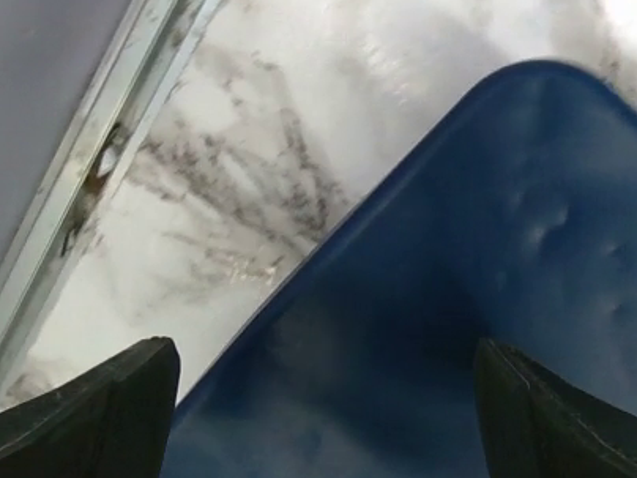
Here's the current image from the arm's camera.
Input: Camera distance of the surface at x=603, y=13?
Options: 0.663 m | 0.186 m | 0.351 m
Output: 0.186 m
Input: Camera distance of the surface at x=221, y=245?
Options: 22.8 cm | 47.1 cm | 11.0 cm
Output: 22.8 cm
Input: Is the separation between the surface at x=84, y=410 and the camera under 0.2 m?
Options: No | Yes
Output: Yes
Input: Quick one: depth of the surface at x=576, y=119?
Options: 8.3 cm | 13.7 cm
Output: 13.7 cm
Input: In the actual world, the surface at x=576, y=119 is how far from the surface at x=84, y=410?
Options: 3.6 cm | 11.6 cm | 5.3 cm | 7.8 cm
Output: 11.6 cm
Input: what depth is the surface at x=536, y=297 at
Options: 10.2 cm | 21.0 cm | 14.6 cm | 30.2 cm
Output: 14.6 cm
